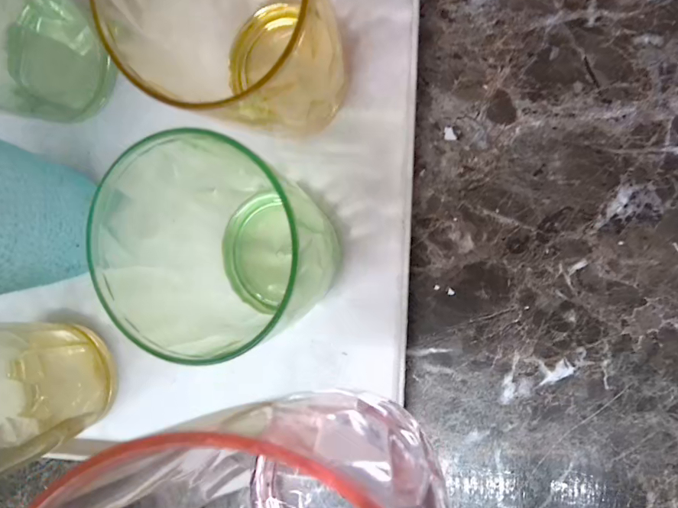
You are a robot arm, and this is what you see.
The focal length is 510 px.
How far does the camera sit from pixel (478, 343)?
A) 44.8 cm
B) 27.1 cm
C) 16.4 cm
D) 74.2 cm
B
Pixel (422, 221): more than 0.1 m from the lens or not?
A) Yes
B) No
A
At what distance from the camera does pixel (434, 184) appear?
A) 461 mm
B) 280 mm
B
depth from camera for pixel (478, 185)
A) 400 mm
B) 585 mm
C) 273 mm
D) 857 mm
C
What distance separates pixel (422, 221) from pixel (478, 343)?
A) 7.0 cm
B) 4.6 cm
A
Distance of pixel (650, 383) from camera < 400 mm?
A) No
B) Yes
B
